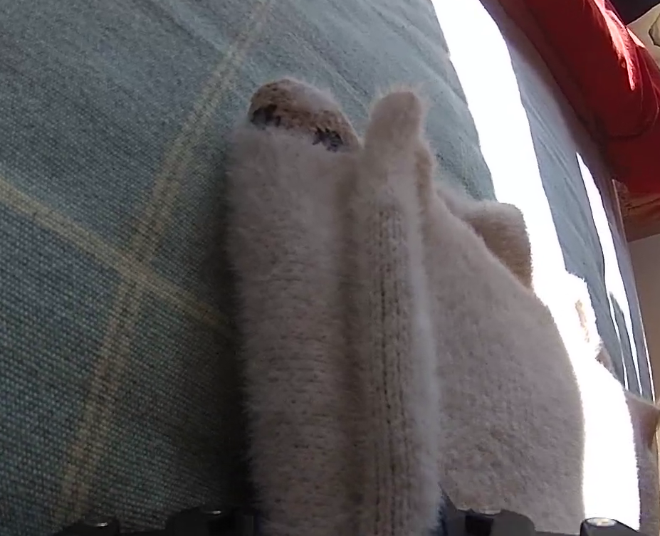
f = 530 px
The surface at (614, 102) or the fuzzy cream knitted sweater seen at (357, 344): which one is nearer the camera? The fuzzy cream knitted sweater seen at (357, 344)
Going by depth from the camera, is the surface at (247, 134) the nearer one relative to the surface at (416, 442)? Nope
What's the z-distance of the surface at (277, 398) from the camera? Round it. Roughly 0.12 meters
